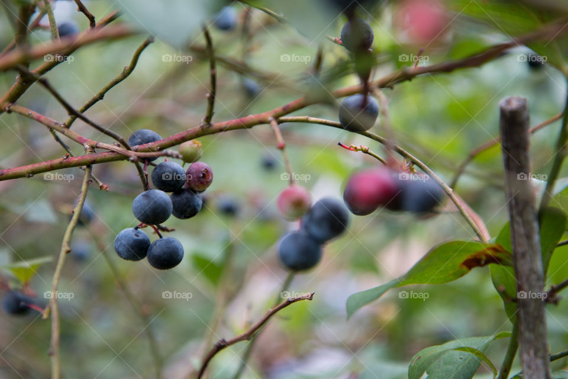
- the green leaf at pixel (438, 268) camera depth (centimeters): 18.0
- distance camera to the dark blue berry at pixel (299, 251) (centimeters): 21.0
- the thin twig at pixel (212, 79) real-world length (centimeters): 2.7
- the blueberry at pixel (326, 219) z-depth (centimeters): 19.7
